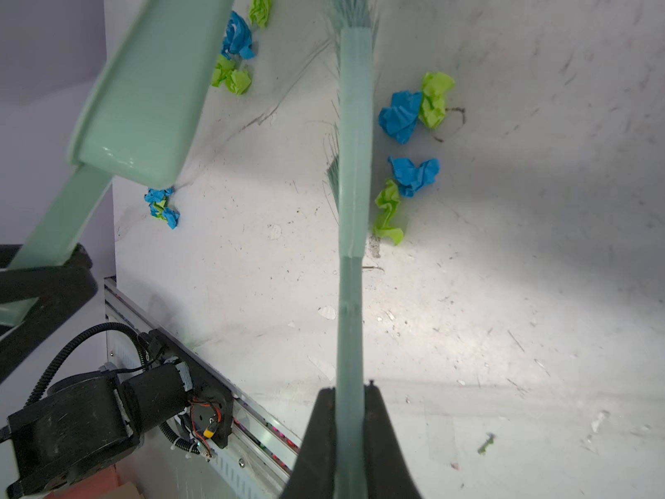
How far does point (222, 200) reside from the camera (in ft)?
1.00

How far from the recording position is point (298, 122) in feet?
0.75

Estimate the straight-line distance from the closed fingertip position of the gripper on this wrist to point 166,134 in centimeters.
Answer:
10.8

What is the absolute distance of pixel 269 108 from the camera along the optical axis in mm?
247

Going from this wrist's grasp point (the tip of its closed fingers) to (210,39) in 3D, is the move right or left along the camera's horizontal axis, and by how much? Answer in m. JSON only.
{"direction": "left", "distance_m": 0.045}

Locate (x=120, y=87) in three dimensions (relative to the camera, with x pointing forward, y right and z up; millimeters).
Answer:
(95, -70, 50)

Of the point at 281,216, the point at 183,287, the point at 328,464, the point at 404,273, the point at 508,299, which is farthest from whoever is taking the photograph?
the point at 183,287

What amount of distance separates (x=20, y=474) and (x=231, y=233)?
247 mm

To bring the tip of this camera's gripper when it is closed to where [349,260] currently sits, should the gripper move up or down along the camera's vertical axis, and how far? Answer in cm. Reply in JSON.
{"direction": "up", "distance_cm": 4.4}

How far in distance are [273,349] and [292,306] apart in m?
0.05

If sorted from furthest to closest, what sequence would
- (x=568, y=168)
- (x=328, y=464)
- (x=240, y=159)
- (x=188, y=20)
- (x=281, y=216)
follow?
(x=240, y=159)
(x=281, y=216)
(x=568, y=168)
(x=188, y=20)
(x=328, y=464)

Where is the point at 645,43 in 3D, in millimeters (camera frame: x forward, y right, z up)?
(110, 133, 82)

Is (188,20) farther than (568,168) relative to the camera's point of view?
No

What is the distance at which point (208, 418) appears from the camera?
1.152ft

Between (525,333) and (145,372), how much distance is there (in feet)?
1.30

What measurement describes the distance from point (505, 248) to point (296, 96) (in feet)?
0.61

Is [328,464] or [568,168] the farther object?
[568,168]

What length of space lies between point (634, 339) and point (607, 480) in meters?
0.07

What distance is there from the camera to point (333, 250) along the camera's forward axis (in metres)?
0.22

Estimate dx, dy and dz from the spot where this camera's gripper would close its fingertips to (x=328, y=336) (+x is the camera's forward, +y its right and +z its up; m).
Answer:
(0.139, -0.006, -0.019)

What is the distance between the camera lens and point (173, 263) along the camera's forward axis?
0.39 m

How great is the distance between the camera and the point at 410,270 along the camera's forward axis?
185 millimetres

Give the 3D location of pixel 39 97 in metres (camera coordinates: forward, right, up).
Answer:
(0.444, -0.445, 0.217)

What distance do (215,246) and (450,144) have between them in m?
0.26

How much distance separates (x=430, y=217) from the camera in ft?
0.57

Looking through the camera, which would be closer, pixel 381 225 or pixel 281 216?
pixel 381 225

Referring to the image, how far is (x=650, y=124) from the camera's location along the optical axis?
0.366ft
